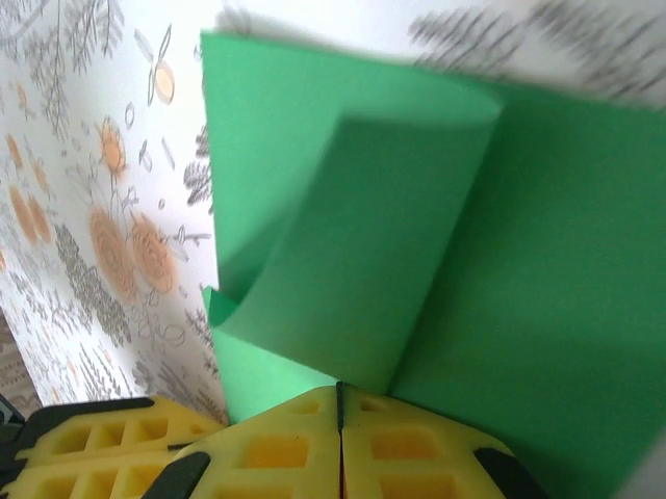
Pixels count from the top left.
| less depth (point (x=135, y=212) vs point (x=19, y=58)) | Point (x=135, y=212) |
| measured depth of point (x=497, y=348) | 6 cm |
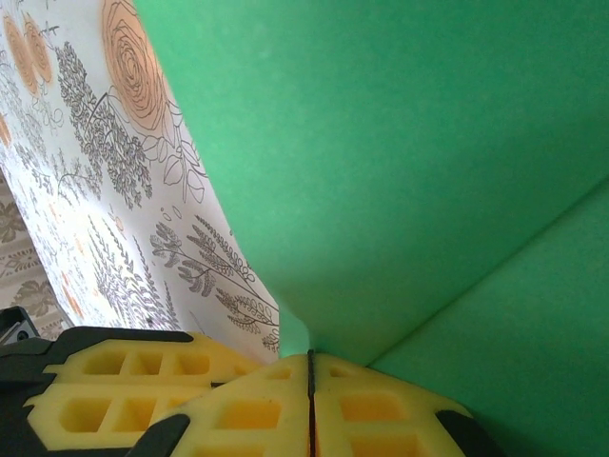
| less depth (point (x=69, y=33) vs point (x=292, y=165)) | Point (x=292, y=165) |
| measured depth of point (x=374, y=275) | 7 cm |
